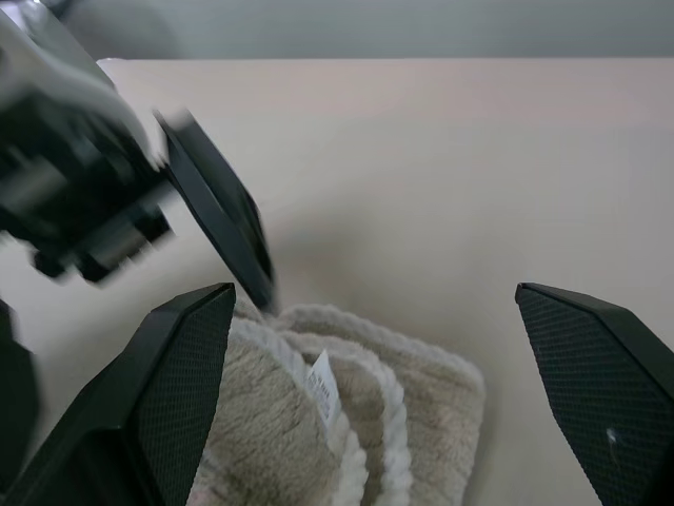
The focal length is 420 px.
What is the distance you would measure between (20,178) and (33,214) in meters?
0.013

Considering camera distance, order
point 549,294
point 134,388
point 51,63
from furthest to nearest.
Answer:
point 51,63, point 549,294, point 134,388

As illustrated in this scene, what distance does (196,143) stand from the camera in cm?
13.4

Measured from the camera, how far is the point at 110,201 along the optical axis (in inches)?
5.95

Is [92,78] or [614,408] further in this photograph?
[92,78]

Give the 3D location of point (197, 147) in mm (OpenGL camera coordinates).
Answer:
(-43, 34, -133)

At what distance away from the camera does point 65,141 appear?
0.463 feet

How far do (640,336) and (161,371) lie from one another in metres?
0.078

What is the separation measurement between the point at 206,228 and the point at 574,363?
0.340 feet

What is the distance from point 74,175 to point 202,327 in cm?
9.9

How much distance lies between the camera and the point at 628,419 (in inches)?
2.54

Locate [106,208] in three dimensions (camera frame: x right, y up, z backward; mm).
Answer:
(-83, 17, -151)

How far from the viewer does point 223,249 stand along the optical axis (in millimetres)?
128

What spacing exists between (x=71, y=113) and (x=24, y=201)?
0.115 feet

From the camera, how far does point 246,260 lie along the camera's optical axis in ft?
0.411

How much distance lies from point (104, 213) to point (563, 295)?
149 millimetres

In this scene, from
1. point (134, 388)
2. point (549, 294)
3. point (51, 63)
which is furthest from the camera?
point (51, 63)

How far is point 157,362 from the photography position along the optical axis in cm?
6.4

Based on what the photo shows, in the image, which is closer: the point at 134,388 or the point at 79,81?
the point at 134,388

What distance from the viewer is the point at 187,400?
7.1 centimetres

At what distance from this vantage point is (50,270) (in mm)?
159

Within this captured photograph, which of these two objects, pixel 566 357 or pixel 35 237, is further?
pixel 35 237

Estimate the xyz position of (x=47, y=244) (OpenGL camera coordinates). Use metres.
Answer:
(-0.104, 0.003, -0.150)
